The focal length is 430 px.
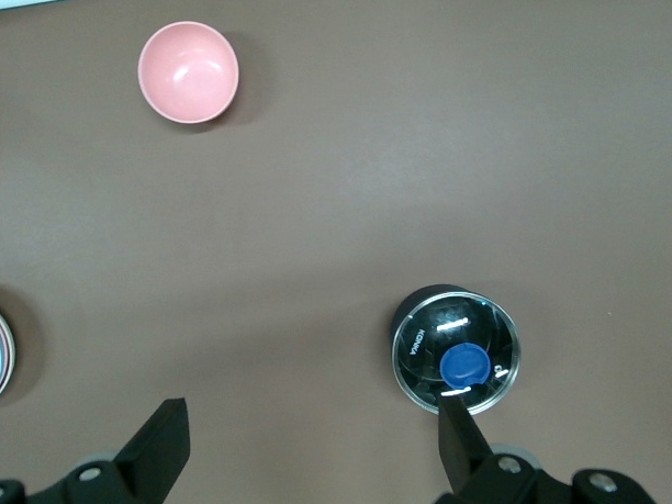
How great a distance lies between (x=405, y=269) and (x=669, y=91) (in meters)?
0.457

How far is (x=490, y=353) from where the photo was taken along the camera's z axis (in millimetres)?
535

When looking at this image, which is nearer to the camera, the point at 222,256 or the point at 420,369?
the point at 420,369

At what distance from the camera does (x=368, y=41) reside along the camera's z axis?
609mm

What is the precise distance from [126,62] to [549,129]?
24.74 inches

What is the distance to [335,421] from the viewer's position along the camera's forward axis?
660 mm

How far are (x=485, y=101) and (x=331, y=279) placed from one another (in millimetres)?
346

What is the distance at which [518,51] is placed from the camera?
602 millimetres

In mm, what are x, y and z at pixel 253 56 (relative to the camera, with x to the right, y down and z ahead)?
(-121, -285, 617)

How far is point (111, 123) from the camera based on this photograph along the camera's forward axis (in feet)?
2.077

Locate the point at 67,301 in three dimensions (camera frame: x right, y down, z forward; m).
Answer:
(-0.419, 0.077, 0.664)

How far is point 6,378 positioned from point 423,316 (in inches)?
24.38

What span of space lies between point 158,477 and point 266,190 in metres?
0.535

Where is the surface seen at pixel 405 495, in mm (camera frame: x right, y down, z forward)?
(110, 384, 665)

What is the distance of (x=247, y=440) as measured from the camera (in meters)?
0.666

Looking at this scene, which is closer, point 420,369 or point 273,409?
point 420,369

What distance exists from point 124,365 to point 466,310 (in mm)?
524

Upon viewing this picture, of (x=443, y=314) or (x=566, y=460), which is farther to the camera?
(x=566, y=460)

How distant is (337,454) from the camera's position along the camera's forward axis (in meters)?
0.663

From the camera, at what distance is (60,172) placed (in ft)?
2.110

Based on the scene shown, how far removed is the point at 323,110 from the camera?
0.626m
